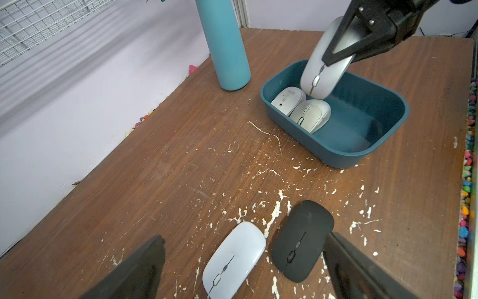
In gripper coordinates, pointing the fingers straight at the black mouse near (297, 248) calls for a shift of 8 centimeters to the right and 14 centimeters down.
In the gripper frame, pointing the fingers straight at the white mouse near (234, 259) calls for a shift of 1 centimeter to the left and 16 centimeters down.
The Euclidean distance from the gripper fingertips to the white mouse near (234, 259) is 19 centimeters.
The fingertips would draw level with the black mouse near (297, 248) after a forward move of 9 centimeters.
